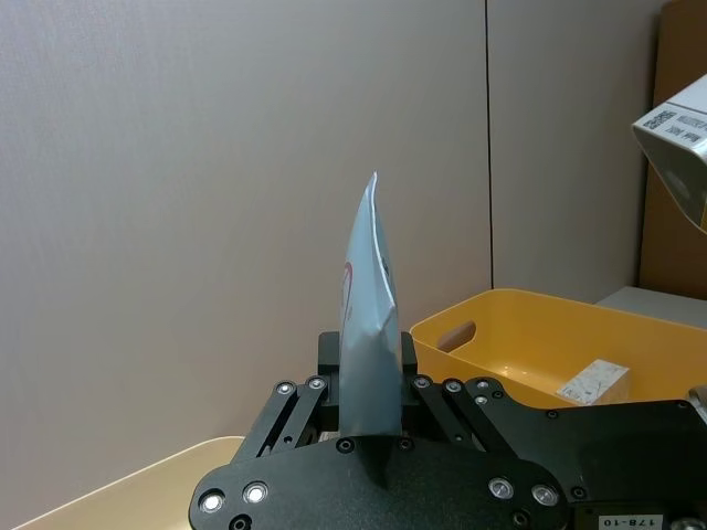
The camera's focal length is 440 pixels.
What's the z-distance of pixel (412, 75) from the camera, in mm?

473mm

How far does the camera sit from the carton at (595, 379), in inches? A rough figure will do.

18in

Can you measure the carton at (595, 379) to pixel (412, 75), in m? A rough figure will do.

0.38m

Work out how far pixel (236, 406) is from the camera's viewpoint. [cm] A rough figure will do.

42cm

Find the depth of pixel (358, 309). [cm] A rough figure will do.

12cm

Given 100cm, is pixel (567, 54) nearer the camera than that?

yes

